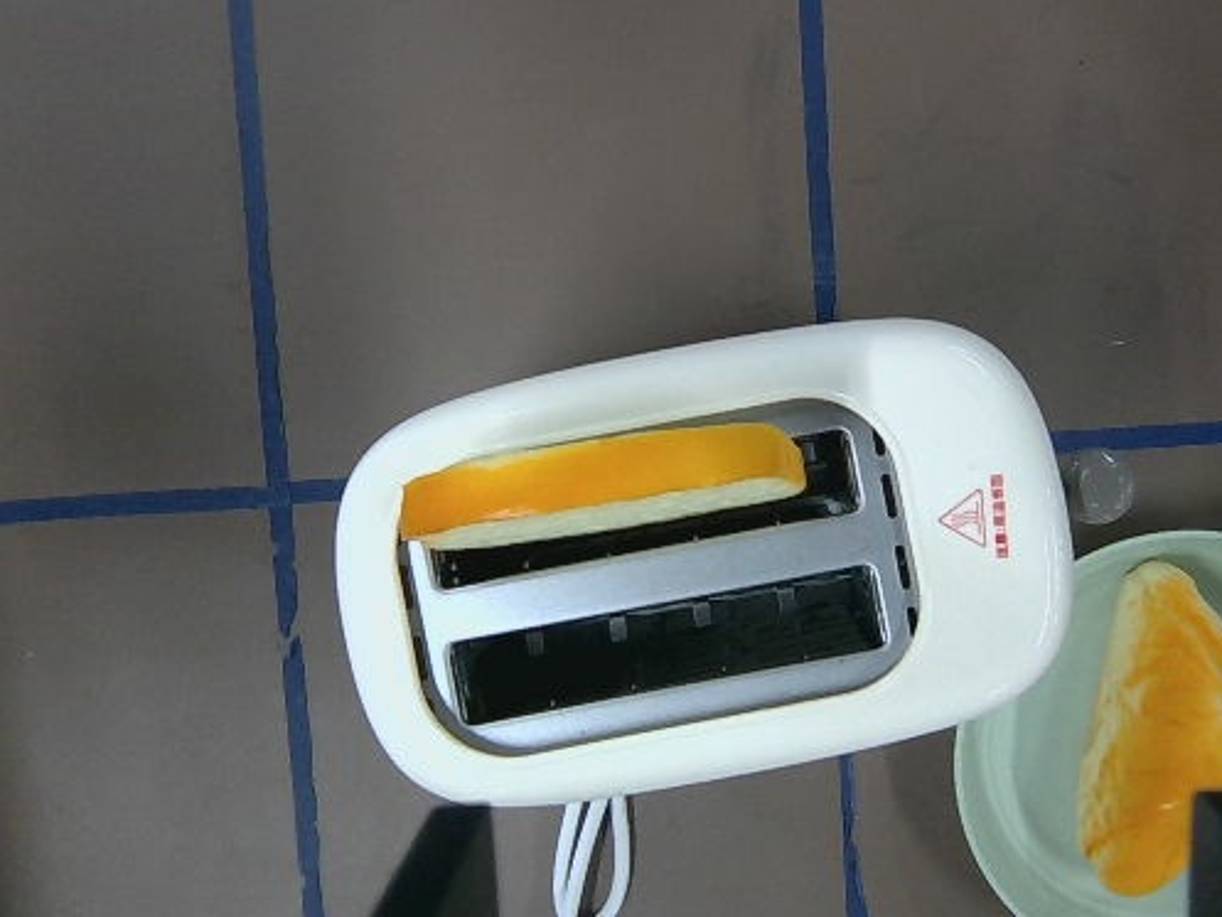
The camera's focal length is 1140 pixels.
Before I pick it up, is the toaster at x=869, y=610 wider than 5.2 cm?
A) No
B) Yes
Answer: B
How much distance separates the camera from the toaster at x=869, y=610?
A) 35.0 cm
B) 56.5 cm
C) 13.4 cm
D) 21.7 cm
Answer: A
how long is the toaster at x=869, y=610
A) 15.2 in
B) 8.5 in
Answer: B
